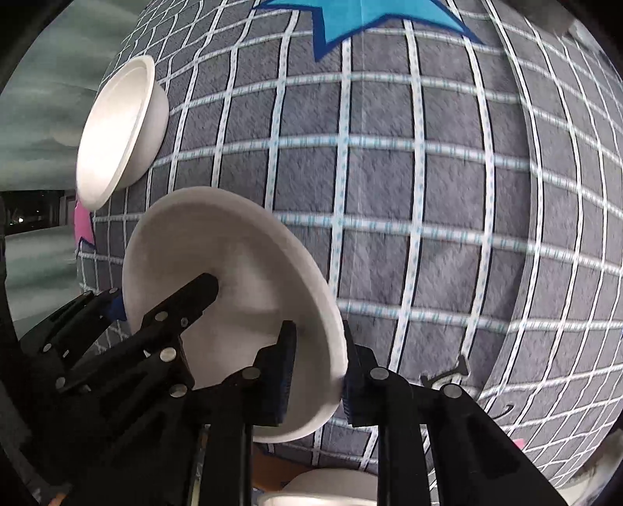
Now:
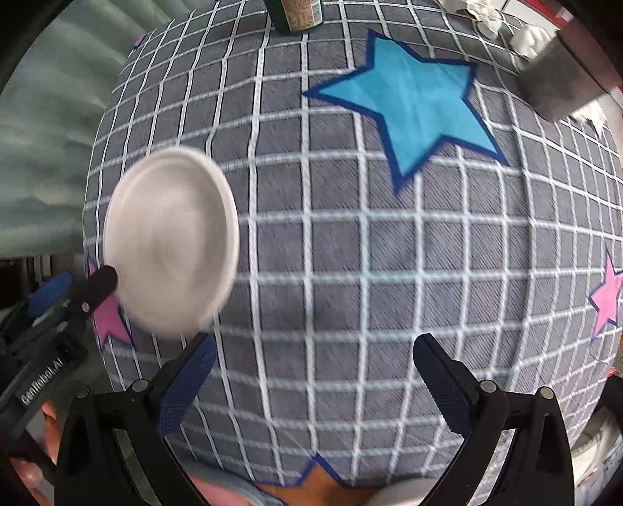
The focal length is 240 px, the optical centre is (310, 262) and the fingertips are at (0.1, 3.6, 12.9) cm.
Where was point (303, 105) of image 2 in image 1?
[250, 15]
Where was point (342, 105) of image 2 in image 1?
[283, 8]
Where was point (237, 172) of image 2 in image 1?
[185, 73]
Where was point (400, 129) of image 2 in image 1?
[337, 14]
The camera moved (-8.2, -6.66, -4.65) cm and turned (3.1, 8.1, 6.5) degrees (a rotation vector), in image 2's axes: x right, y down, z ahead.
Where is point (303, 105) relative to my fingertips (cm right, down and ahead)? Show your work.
In image 1: (250, 15)
Lens distortion: too large to triangulate
Depth by eye ≈ 15.5 cm
Right of the camera ≈ -0.5 cm
Down from the camera ≈ -12.0 cm
Offset = (right, down, depth) − fingertips = (-0.5, -12.0, 15.5) − (0.1, 3.6, 12.9) = (-0.6, -15.6, 2.6) cm
If I closed now, would that point be between the fingertips? no
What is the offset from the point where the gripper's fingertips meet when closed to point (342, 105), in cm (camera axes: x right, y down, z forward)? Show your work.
In image 1: (283, 8)
Lens distortion: too large to triangulate
Depth by eye ≈ 15.2 cm
Right of the camera ≈ 2.4 cm
Down from the camera ≈ -11.9 cm
Offset = (right, down, depth) − fingertips = (2.4, -11.9, 15.2) − (0.1, 3.6, 12.9) = (2.3, -15.5, 2.3) cm
If I closed now, would that point be between the fingertips? no
